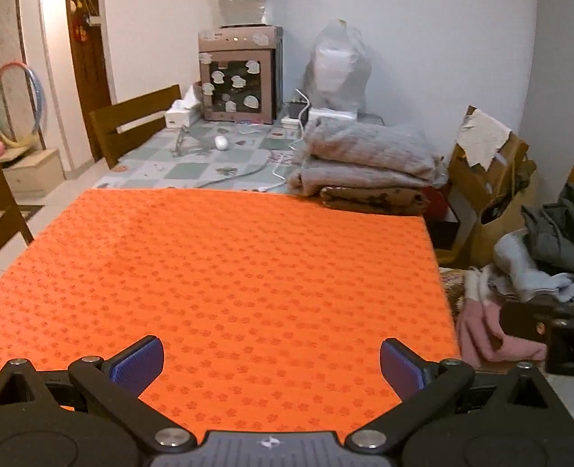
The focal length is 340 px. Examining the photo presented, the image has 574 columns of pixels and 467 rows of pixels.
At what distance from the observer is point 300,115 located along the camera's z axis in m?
1.051

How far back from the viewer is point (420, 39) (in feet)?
3.593

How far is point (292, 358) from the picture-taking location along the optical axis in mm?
388

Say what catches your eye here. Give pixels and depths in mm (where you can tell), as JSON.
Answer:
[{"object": "water dispenser", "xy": [238, 69]}, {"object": "filled plastic bag", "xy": [337, 69], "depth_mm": 895}, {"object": "orange cloth", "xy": [210, 280], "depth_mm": 503}]

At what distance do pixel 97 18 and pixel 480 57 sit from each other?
3.529m

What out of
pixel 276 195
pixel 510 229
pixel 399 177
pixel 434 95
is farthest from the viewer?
pixel 434 95

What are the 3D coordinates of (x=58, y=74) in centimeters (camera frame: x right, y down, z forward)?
(-196.0, -144.5, 218.3)

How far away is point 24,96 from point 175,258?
3062mm

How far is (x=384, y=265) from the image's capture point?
533 millimetres

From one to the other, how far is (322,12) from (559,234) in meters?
1.109

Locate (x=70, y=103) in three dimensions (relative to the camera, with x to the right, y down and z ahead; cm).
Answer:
(-195.0, -123.6, 243.7)

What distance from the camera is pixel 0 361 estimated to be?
0.339 m

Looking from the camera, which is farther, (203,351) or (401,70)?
(401,70)

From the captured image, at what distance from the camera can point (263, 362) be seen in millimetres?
383

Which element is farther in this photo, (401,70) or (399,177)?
(401,70)

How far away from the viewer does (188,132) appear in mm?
1090

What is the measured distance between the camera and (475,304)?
822 mm

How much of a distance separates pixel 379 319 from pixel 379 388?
109 mm
